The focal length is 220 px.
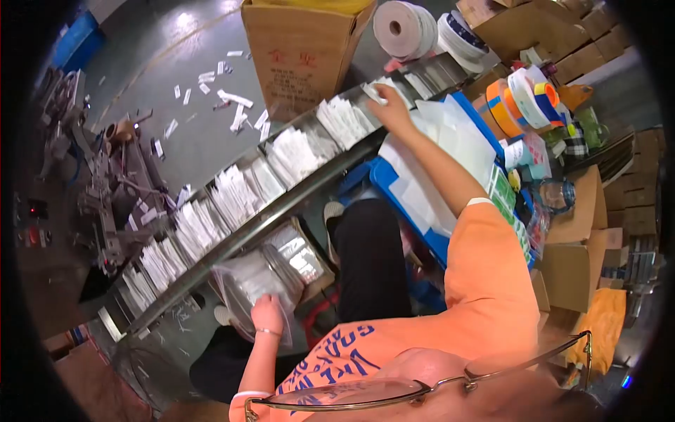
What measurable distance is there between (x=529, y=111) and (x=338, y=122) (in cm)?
61.2

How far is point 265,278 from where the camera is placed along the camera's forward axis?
497mm

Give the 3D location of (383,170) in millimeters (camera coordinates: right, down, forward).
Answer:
(80, -72, 433)

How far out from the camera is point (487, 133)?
547mm

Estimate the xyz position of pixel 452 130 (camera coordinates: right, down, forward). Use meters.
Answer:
(0.270, -0.188, 0.468)

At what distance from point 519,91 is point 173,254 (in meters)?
1.086

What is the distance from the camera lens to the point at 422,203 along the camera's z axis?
44.4 cm

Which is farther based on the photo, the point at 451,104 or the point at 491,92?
the point at 491,92

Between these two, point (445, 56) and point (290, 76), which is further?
point (445, 56)

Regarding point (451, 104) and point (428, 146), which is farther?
point (451, 104)

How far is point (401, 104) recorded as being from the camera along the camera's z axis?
0.370m

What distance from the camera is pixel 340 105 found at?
1.580 ft

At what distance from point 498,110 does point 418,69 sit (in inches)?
12.64

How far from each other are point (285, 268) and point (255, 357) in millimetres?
358

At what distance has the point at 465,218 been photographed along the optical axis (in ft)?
0.973

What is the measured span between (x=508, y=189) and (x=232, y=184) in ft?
2.437

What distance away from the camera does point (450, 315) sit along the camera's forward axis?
0.709ft

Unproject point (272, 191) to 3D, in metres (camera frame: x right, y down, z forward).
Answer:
(-0.175, -0.035, 0.507)

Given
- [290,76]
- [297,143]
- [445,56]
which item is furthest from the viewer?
[445,56]

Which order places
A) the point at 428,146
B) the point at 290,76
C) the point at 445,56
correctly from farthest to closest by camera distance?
the point at 445,56 → the point at 290,76 → the point at 428,146

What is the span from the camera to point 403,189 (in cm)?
44.0

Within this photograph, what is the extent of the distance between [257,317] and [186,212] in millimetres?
283

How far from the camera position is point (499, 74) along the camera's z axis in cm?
75.3
